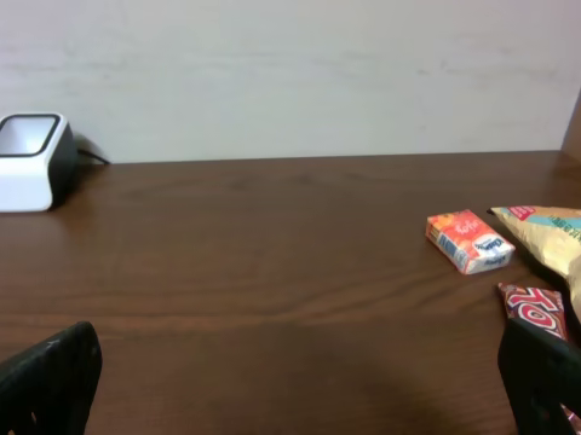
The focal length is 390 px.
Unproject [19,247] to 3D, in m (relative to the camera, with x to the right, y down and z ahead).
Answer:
(-0.281, 0.031, 0.407)

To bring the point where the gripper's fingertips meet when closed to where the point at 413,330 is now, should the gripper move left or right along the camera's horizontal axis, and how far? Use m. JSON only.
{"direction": "right", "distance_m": 0.101}

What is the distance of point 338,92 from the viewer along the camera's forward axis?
58.4 centimetres

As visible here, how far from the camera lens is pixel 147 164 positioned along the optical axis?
0.60 meters

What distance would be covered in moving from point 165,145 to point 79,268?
26.3cm

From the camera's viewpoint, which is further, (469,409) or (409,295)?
(409,295)

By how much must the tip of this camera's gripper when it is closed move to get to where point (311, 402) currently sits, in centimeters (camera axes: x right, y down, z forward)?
(1.4, 9.2, 17.2)

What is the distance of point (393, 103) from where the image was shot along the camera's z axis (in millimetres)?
604

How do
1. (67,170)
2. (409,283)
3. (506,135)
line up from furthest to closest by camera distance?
(506,135), (67,170), (409,283)

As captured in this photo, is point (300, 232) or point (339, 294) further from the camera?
point (300, 232)

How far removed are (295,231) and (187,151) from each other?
0.834 feet

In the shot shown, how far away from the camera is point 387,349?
0.31 meters

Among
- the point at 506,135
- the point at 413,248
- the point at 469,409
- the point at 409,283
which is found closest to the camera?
the point at 469,409

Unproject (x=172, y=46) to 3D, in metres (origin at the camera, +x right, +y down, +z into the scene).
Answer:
(-0.157, -0.229, 0.522)

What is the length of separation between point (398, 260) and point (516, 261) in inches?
4.83

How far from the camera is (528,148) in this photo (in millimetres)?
671

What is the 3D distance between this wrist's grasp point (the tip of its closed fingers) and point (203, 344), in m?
0.23

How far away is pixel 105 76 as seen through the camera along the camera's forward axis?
525 mm

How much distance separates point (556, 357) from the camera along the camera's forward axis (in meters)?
0.08

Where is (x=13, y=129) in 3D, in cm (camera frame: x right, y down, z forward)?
(-33.5, -10.6, 47.4)

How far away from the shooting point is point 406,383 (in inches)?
11.01

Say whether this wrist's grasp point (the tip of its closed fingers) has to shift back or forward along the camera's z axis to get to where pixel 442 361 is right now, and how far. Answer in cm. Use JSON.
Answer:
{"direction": "forward", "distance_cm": 20.2}

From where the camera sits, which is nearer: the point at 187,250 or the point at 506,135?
the point at 187,250

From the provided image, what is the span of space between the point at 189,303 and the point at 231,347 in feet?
0.21

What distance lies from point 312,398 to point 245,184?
1.098 feet

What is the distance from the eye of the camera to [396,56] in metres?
0.57

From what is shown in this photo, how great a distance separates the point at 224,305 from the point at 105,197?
0.860 ft
